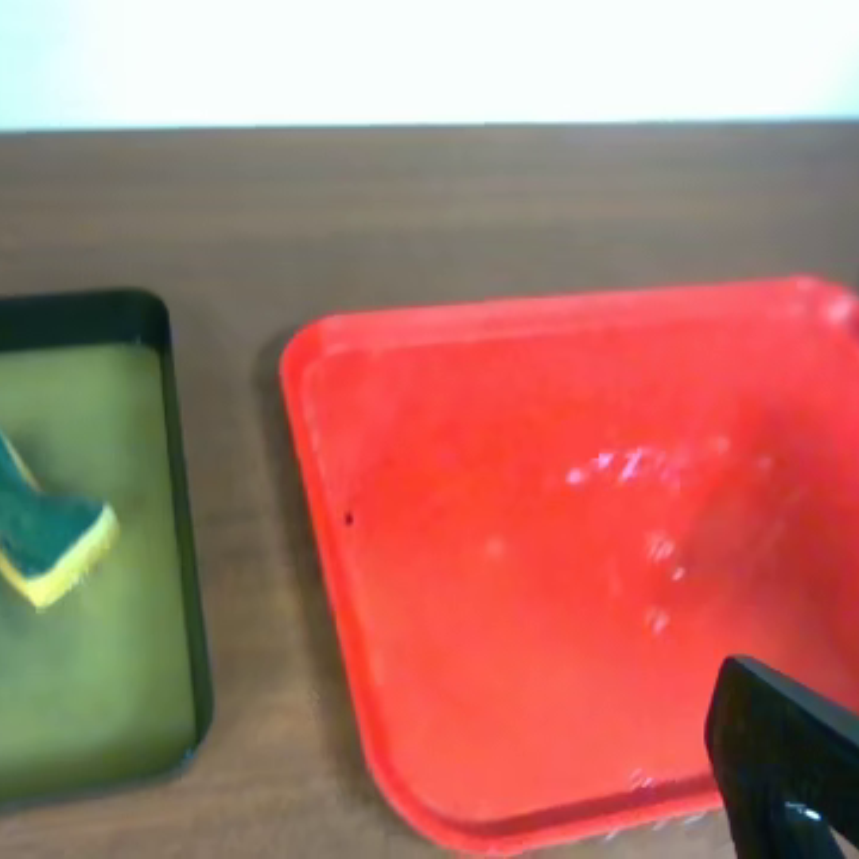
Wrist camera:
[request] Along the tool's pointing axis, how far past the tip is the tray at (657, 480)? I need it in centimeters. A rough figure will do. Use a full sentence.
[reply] Along the gripper's pointing direction, the tray at (657, 480) lies ahead of the fingertips by 31cm.
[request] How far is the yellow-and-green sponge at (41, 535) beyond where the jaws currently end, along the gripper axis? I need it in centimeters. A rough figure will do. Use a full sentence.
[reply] The along-axis distance from the fingertips to the yellow-and-green sponge at (41, 535) works out to 22cm.
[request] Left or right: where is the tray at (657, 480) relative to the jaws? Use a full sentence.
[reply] The tray at (657, 480) lies to the gripper's right.
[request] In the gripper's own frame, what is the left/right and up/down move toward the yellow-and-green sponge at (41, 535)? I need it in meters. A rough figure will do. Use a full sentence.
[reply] The alignment correction needed for the yellow-and-green sponge at (41, 535) in gripper coordinates is 0.13m left and 0.12m down.
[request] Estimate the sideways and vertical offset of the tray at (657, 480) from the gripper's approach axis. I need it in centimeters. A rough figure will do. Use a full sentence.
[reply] In gripper coordinates, pointing the fingers straight at the tray at (657, 480) calls for a shift of 18cm right and 14cm down.
